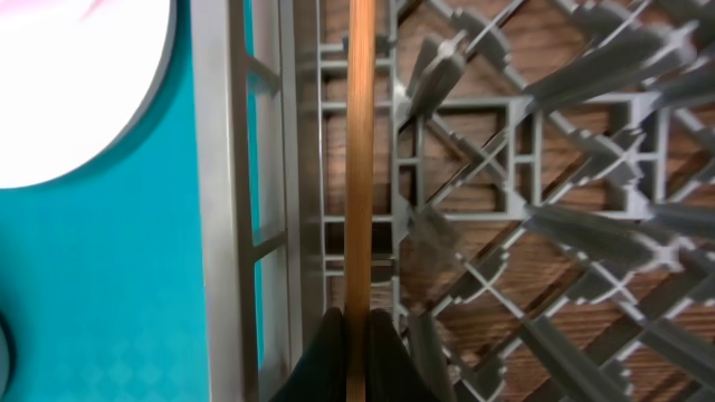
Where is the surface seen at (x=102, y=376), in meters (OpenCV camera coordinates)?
(-0.143, 0.101, 0.204)

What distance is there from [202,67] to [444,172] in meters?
0.124

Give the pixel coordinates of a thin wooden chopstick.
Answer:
[360, 156]

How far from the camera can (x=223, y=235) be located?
0.088 meters

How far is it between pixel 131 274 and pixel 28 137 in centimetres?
9.0

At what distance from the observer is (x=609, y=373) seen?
0.162 meters

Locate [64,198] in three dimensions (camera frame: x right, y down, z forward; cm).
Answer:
(-16.0, -0.1, 19.7)

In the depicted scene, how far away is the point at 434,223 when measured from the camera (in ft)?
0.568

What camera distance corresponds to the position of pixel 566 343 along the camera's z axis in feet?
0.464

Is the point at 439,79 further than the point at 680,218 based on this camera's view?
No

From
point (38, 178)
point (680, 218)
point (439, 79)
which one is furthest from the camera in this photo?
point (38, 178)

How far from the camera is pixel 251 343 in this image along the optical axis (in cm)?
9.4

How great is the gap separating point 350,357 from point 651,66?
0.352 ft

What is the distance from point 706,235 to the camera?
13.3cm

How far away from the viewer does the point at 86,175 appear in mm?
195

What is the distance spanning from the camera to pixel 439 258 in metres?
0.181

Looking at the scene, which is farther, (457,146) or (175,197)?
(175,197)
